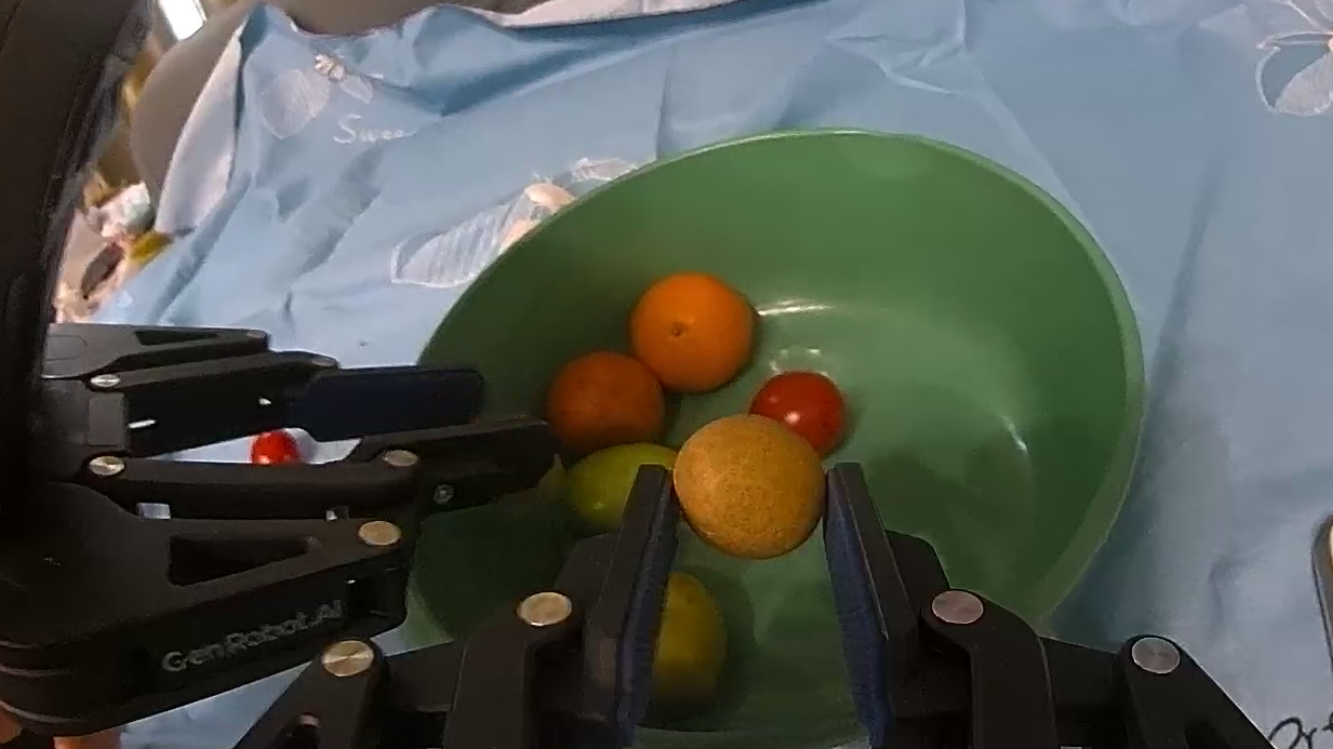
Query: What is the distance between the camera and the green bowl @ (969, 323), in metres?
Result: 0.223 metres, roughly.
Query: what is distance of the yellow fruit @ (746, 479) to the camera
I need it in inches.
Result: About 4.2 inches from the camera.
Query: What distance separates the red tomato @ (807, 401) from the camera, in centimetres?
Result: Roughly 21.4 centimetres.
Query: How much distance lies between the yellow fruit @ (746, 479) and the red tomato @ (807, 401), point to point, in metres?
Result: approx 0.108 metres
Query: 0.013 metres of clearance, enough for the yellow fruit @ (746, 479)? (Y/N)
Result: N
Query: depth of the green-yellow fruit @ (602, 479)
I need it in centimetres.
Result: That's 20.4 centimetres.
